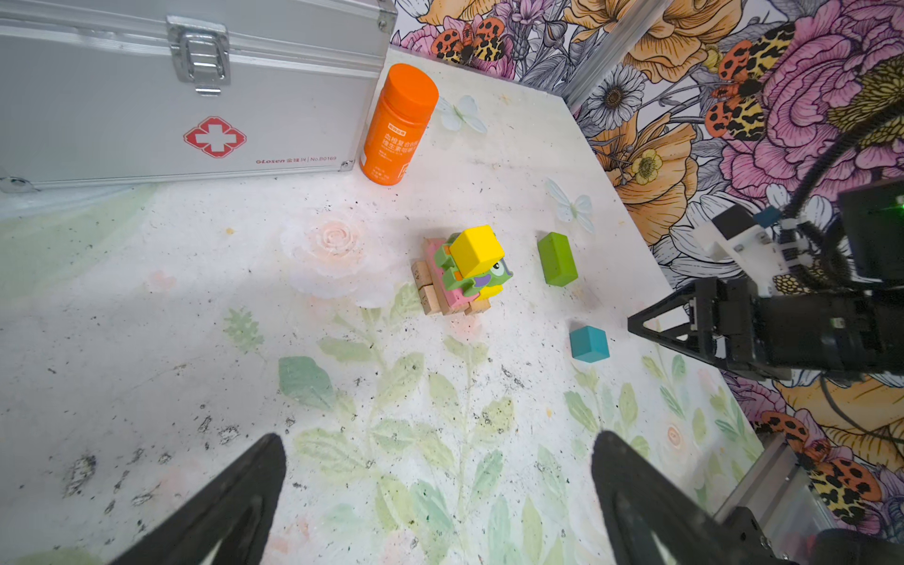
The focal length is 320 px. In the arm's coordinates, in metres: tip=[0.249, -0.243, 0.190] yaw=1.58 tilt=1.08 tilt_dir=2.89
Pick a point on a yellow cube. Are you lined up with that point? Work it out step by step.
Yellow cube: at (475, 250)
Going straight down, the gripper lands at: (331, 473)
Offset right in the picture ≈ 0.074 m
Offset up in the picture ≈ 0.146 m
Picture right, in the arm's axes = (cos(yaw), sin(yaw)) = (cos(1.58), sin(1.58)) = (-0.009, 1.000)
Picture up, in the arm's axes = (-sin(yaw), cos(yaw)) = (-1.000, -0.009)
Move = offset right · picture right + offset up · picture up = 0.074 · (-0.009, 1.000) + 0.146 · (-1.000, -0.009) = (-0.147, 0.073) m
Target = tip + move = (0.249, -0.243) + (-0.147, 0.073) = (0.102, -0.170) m
Length of the move = √((-0.147)² + 0.073²) = 0.164 m
Lined up (within 0.02 m)? 0.164 ≥ 0.02, so no
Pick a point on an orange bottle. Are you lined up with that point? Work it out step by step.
Orange bottle: at (409, 95)
Going straight down, the gripper lands at: (331, 473)
Offset right in the picture ≈ 0.003 m
Offset up in the picture ≈ 0.271 m
Picture right, in the arm's axes = (cos(yaw), sin(yaw)) = (cos(1.58), sin(1.58)) = (-0.009, 1.000)
Picture up, in the arm's axes = (-sin(yaw), cos(yaw)) = (-1.000, -0.009)
Move = offset right · picture right + offset up · picture up = 0.003 · (-0.009, 1.000) + 0.271 · (-1.000, -0.009) = (-0.271, 0.001) m
Target = tip + move = (0.249, -0.243) + (-0.271, 0.001) = (-0.022, -0.242) m
Length of the move = √((-0.271)² + 0.001²) = 0.271 m
Lined up (within 0.02 m)? 0.271 ≥ 0.02, so no
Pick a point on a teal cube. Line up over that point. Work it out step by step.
Teal cube: at (588, 338)
Going straight down, the gripper lands at: (331, 473)
Offset right in the picture ≈ 0.268 m
Offset up in the picture ≈ 0.128 m
Picture right, in the arm's axes = (cos(yaw), sin(yaw)) = (cos(1.58), sin(1.58)) = (-0.009, 1.000)
Picture up, in the arm's axes = (-sin(yaw), cos(yaw)) = (-1.000, -0.009)
Move = offset right · picture right + offset up · picture up = 0.268 · (-0.009, 1.000) + 0.128 · (-1.000, -0.009) = (-0.130, 0.267) m
Target = tip + move = (0.249, -0.243) + (-0.130, 0.267) = (0.119, 0.024) m
Length of the move = √((-0.130)² + 0.267²) = 0.297 m
Lined up before moving (within 0.02 m)? 0.297 ≥ 0.02, so no
